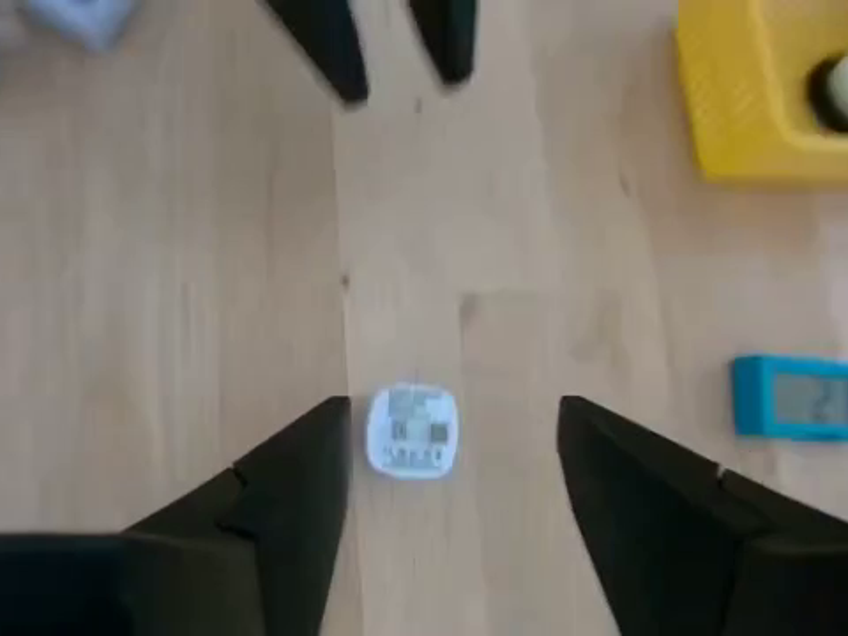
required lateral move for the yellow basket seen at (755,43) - Right.
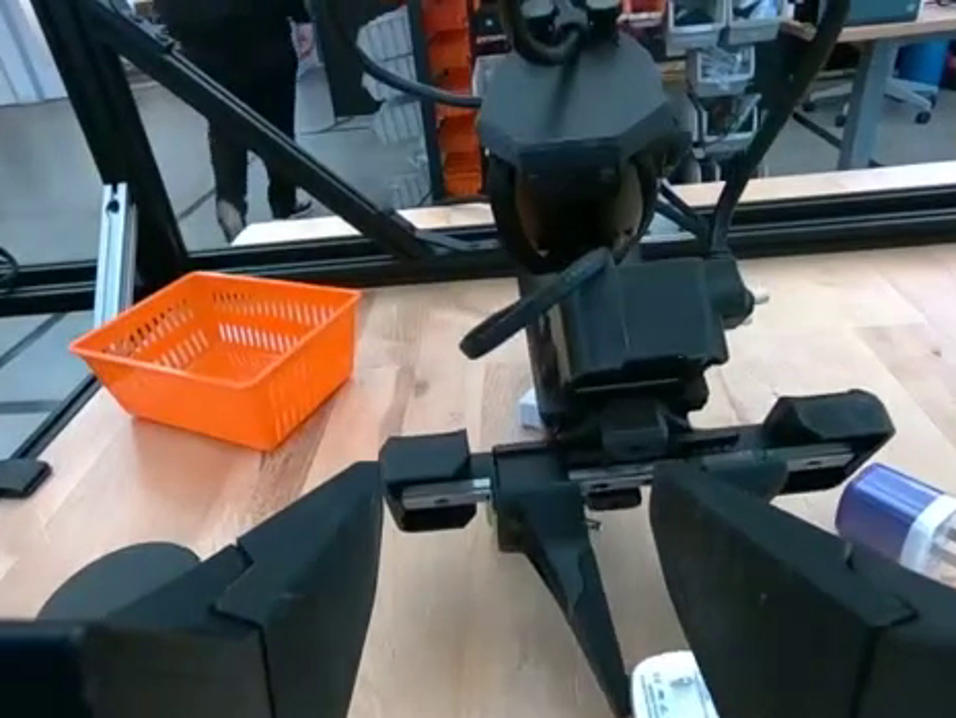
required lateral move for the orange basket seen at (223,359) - Left.
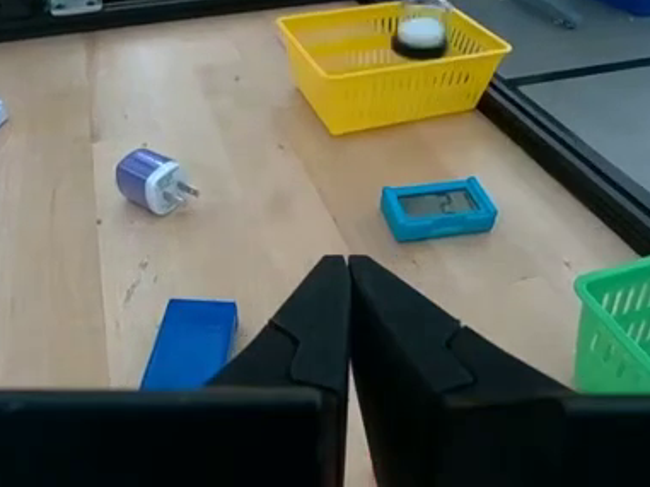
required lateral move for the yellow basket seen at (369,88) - Right.
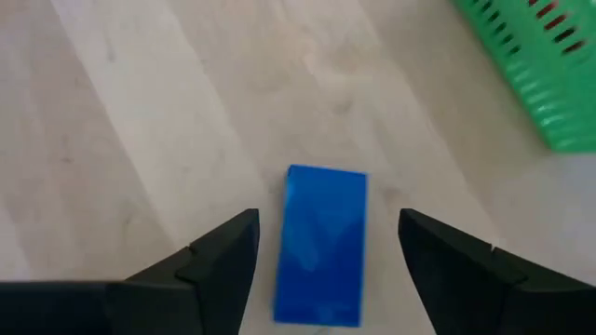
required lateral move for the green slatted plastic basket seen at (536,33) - Right.
